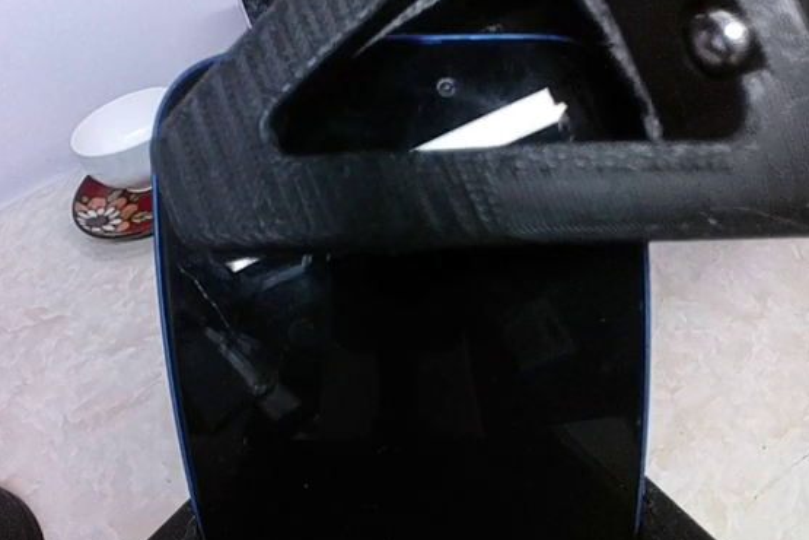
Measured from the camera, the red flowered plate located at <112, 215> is 0.408 m away.
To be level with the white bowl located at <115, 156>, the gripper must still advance 0.297 m.
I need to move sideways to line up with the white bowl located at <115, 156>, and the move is 0.246 m left.
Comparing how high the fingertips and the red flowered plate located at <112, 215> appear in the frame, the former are lower.
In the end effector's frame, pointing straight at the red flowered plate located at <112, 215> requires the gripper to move down.
